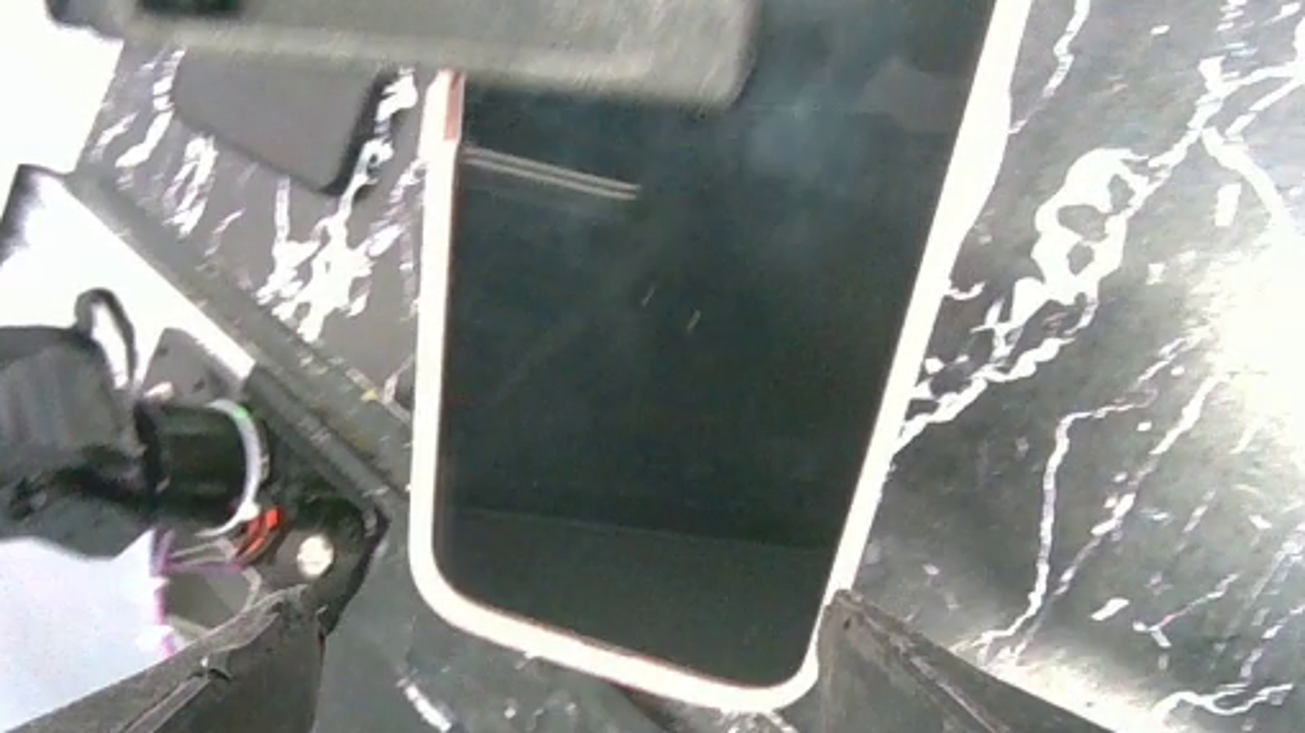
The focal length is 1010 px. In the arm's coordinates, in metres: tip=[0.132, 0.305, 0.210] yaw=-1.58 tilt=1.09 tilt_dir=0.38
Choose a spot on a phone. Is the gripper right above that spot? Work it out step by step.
Phone: at (667, 293)
Going straight down, the gripper lands at: (666, 610)
Error right in the image: about 0.009 m
Error up in the image: about 0.050 m
Image right, in the arm's axes = (cos(yaw), sin(yaw)) = (cos(-1.58), sin(-1.58)) = (-0.009, -1.000)
Image up, in the arm's axes = (-sin(yaw), cos(yaw)) = (1.000, -0.009)
Move = error right * image right + error up * image up = 0.009 * (-0.009, -1.000) + 0.050 * (1.000, -0.009) = (0.050, -0.009) m
Goal = tip + move = (0.132, 0.305) + (0.050, -0.009) = (0.182, 0.296) m
Length of the move = sqrt(0.050^2 + (-0.009)^2) = 0.051 m
Lined up (within 0.02 m)? 0.051 >= 0.02, so no
